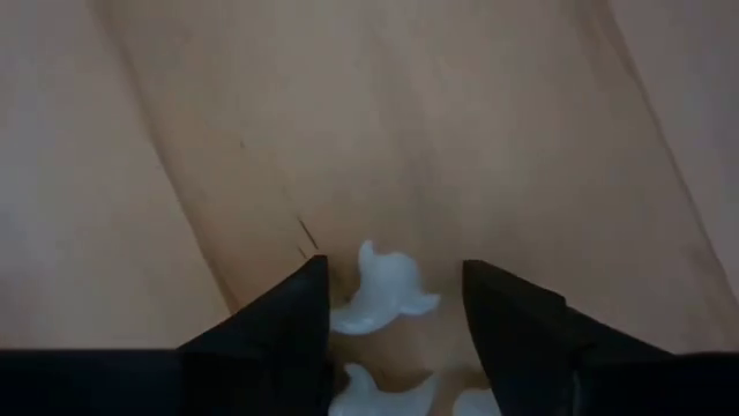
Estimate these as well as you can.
Distance from the end of the fingers to the white ghost located at column 388, row 296, please.
=> 8mm
